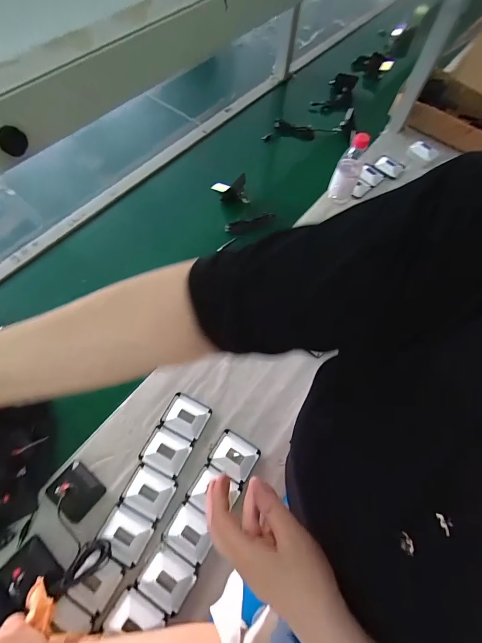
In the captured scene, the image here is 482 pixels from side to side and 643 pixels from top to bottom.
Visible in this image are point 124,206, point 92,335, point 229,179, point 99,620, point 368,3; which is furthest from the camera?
point 368,3

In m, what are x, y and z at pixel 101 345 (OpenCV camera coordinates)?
(-0.118, 0.020, 0.276)

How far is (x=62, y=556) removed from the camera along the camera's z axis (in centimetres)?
52.3

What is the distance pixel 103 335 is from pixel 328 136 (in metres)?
1.082

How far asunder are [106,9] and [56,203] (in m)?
0.736

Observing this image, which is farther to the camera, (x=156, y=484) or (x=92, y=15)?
(x=156, y=484)

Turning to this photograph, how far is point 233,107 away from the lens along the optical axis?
110.0cm

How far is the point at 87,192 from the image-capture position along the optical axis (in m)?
0.967

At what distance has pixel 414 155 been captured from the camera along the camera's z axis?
104.1 centimetres

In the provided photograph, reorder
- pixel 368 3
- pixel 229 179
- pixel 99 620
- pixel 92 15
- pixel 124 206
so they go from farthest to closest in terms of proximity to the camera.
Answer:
1. pixel 368 3
2. pixel 229 179
3. pixel 124 206
4. pixel 99 620
5. pixel 92 15

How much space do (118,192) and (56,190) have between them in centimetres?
20.6

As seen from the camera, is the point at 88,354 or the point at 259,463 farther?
the point at 259,463

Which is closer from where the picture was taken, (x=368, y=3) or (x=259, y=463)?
(x=259, y=463)

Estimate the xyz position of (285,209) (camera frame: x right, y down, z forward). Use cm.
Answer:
(16.9, -42.2, 124.0)

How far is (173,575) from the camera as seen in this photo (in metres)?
0.510

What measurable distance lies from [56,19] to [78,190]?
0.686m

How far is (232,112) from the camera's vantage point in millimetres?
1113

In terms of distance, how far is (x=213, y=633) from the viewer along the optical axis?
0.364m

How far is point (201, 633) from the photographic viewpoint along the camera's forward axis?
36.6 centimetres

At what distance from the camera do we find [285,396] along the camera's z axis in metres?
0.624

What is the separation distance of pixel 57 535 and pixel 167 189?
86.7 cm

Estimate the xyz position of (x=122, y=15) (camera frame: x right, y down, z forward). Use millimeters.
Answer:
(-84, -217, 233)

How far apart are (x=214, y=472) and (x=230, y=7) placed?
2.053ft
